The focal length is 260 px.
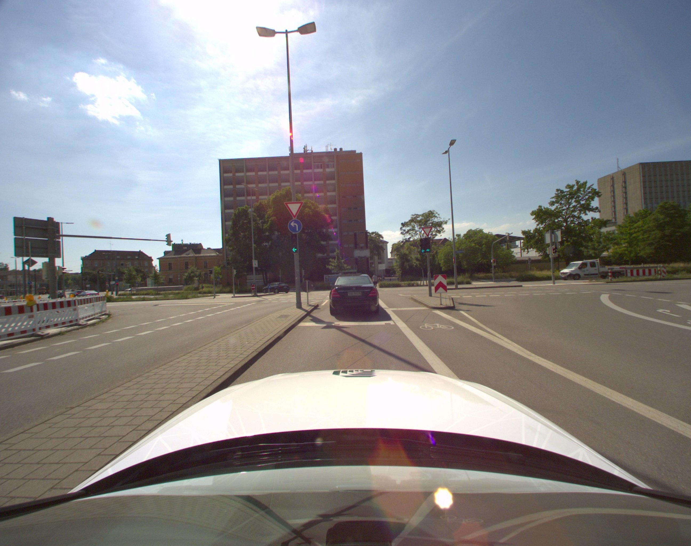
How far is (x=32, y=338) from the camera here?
7968 millimetres

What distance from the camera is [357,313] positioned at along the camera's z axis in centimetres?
991

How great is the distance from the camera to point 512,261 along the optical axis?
4639cm

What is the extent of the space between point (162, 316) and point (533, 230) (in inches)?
2083

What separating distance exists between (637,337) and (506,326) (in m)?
2.41

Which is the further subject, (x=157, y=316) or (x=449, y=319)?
(x=157, y=316)

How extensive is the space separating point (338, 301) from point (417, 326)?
2790 millimetres

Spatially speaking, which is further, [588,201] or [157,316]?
[588,201]

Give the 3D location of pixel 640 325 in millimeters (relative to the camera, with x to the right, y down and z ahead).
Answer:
(7333, 1350, 6533)

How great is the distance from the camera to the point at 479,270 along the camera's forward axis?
49200 mm

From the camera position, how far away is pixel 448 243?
42.9 metres

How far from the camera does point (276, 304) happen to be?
48.2ft

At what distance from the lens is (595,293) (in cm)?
1248

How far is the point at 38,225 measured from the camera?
1630 cm

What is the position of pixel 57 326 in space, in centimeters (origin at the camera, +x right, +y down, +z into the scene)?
(-1051, 194, 929)

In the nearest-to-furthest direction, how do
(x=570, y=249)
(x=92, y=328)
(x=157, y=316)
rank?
(x=92, y=328) → (x=157, y=316) → (x=570, y=249)

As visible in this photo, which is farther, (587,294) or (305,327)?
(587,294)

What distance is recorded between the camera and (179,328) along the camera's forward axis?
824 cm

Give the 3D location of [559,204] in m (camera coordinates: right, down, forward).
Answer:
(36.81, -11.69, 45.39)

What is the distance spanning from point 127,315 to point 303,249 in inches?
1854

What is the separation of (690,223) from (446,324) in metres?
63.3

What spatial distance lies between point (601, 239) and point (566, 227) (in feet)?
18.5

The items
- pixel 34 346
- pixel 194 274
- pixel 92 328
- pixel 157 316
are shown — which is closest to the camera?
pixel 34 346
